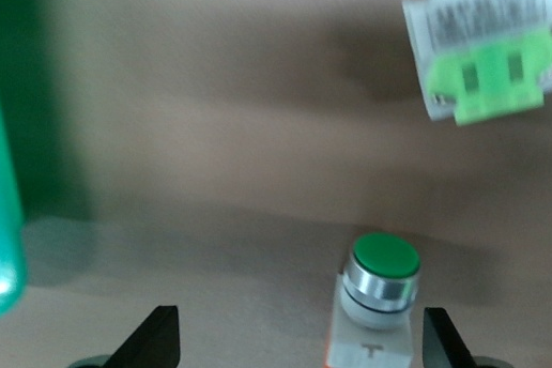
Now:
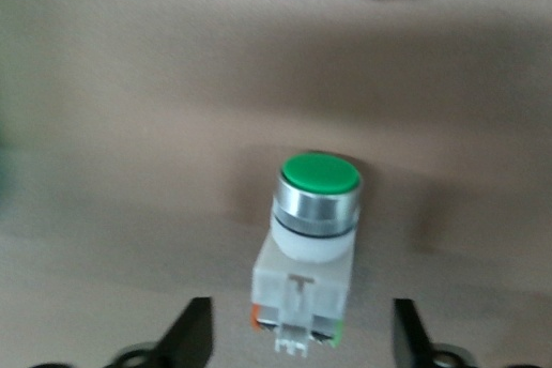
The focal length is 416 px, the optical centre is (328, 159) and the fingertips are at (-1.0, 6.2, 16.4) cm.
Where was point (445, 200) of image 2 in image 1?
[479, 267]
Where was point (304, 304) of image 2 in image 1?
[373, 367]
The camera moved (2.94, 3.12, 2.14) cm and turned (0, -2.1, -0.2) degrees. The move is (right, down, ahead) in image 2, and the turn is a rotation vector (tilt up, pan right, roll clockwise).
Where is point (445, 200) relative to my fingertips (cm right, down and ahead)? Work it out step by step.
Same point in image 1: (479, 267)
Lens distortion: small
Without the rotation = (479, 267) rotated by (0, 2.1, 0.2) degrees = (496, 269)
Parallax in y = 269 - 200 = 69 px
Pixels from centre = 269 - 159 = 110 px
Depth = (focal length × move down - pixels from centre × move ahead) / parallax = (416 × 3.12 - 110 × 2.14) / 69 = (1297.92 - 235.4) / 69 = 1062.52 / 69 = 15.4 cm
Right of the camera = (x - centre x) × depth / focal length = (445 - 328) × 15.4 / 416 = 4.3 cm
Down from the camera = (y - centre y) × depth / focal length = (200 - 159) × 15.4 / 416 = 1.5 cm
From the fingertips = (right, down, depth) - fingertips = (4.3, 1.5, 15.4) - (-1.0, 6.2, 16.4) = (5.3, -4.7, -1.0) cm
Between the fingers? no
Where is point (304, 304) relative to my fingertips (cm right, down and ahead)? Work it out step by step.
Same point in image 1: (373, 367)
Lens distortion: small
Without the rotation = (373, 367) rotated by (0, 2.1, 0.2) degrees = (388, 368)
Parallax in x = 388 - 304 = 84 px
Pixels from centre = 388 - 328 = 60 px
Depth = (focal length × move right - pixels from centre × move ahead) / parallax = (416 × 2.94 - 60 × 2.14) / 84 = (1223.04 - 128.4) / 84 = 1094.64 / 84 = 13.0 cm
Right of the camera = (x - centre x) × depth / focal length = (304 - 328) × 13.0 / 416 = -0.8 cm
Down from the camera = (y - centre y) × depth / focal length = (304 - 159) × 13.0 / 416 = 4.5 cm
From the fingertips = (right, down, depth) - fingertips = (-0.8, 4.5, 13.0) - (-1.0, 6.2, 16.4) = (0.2, -1.7, -3.4) cm
Between the fingers? no
